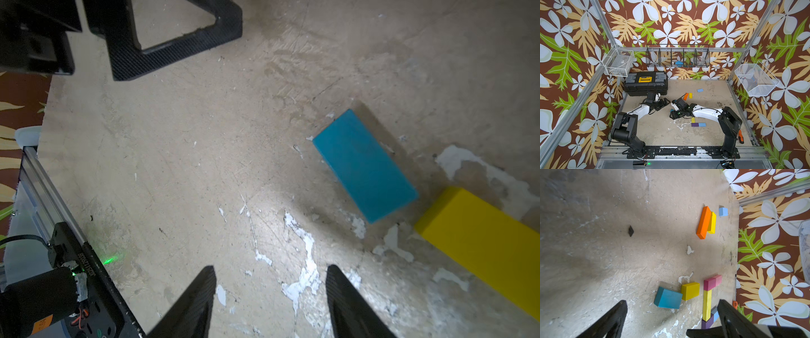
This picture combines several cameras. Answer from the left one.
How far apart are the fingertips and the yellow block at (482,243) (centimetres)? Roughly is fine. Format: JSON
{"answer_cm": 10}
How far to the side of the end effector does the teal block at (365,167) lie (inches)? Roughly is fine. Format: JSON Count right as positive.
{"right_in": 2}
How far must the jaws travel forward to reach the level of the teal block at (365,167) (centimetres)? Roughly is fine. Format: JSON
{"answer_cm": 4}
